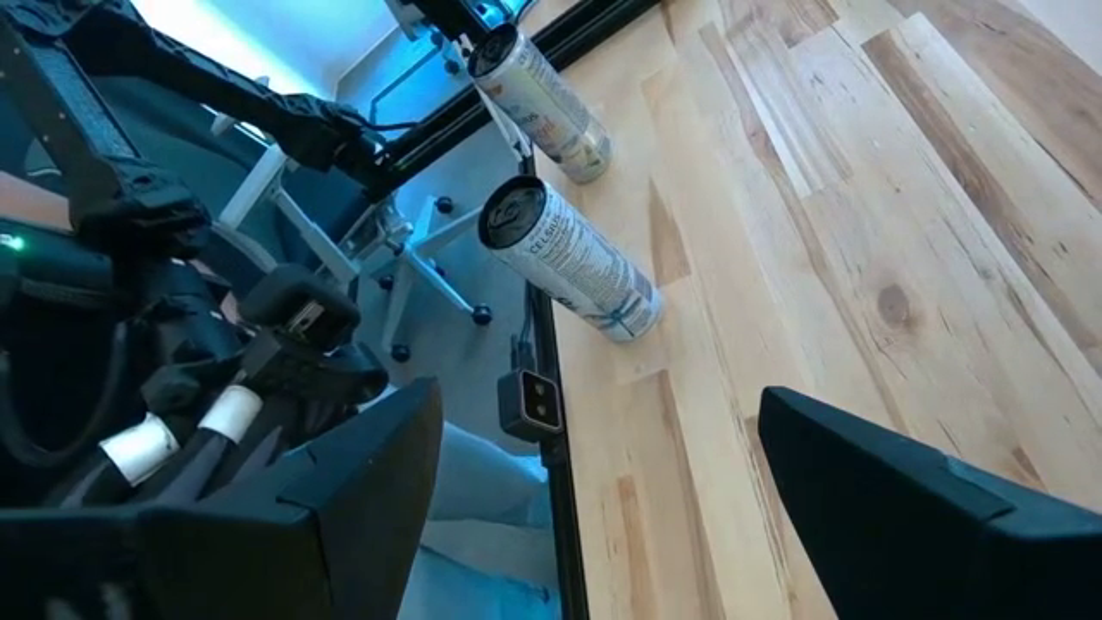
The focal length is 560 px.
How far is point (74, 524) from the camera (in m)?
0.04
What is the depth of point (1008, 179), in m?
0.34
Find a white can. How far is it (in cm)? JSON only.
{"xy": [538, 233], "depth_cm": 34.4}
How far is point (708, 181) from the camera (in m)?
0.48
